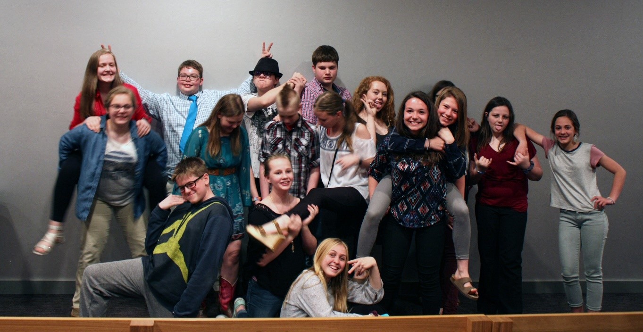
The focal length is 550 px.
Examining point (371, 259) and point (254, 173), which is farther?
point (254, 173)

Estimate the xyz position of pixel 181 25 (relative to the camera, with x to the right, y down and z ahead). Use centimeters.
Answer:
(-97, -98, 385)

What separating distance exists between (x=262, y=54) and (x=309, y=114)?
0.66 m

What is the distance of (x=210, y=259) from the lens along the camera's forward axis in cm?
260

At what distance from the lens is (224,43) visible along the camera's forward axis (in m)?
3.89

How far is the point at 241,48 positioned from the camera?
3.91 meters

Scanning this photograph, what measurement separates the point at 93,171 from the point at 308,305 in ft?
4.77

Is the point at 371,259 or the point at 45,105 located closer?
the point at 371,259

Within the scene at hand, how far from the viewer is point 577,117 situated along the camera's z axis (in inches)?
166

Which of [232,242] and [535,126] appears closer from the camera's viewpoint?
[232,242]

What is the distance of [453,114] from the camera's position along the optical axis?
129 inches

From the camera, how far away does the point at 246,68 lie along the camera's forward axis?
3926 mm

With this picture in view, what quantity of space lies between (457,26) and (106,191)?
2683mm

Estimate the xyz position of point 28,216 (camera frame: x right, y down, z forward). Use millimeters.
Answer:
(-2063, 354, 3896)

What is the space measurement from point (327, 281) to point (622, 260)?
2753 millimetres

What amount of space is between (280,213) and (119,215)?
1030 millimetres

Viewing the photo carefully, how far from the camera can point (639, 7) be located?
4176 millimetres

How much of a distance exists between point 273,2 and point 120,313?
234cm

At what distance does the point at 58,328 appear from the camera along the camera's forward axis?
6.67 feet

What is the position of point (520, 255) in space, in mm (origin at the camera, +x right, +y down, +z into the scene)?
(1233, 557, 3426)

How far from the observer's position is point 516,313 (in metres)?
3.49
